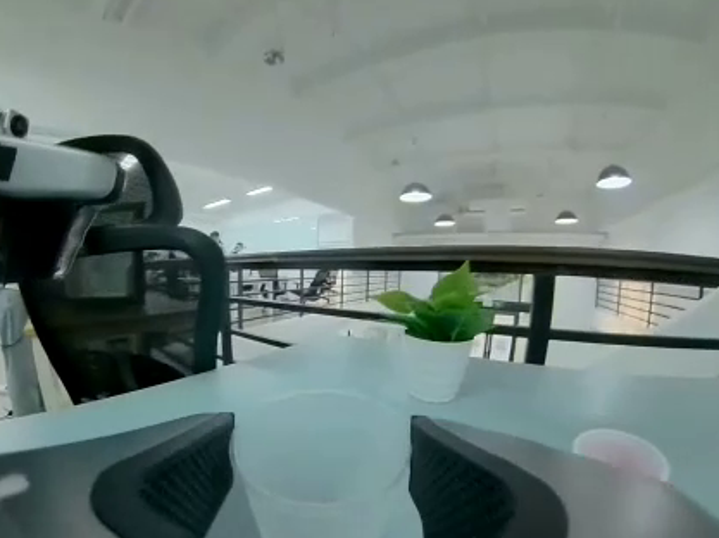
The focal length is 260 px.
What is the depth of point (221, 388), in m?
0.407
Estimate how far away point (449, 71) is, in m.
2.652
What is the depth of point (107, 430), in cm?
25.2
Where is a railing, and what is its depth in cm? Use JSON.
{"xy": [550, 262], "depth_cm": 56.6}
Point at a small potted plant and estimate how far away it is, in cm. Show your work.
Location: (443, 325)
Edge pixels: (403, 351), (493, 319)
Span in the image = √((493 − 403)² + (351 − 319)²) = 96 px
Physical span ≈ 13.9 cm
Distance = focal length × physical span / span in the image = 260 × 13.9 / 96 = 37.6 cm
